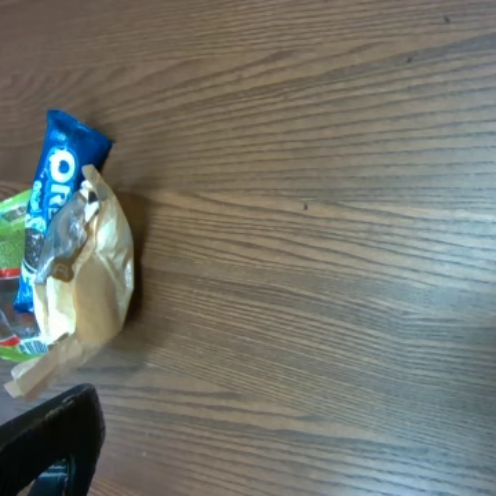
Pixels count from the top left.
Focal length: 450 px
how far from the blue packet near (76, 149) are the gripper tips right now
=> 16.3 inches
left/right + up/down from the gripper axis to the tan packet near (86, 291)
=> 7.5 inches left and 4.5 inches down
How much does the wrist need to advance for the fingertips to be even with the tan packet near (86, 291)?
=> 9.6 inches
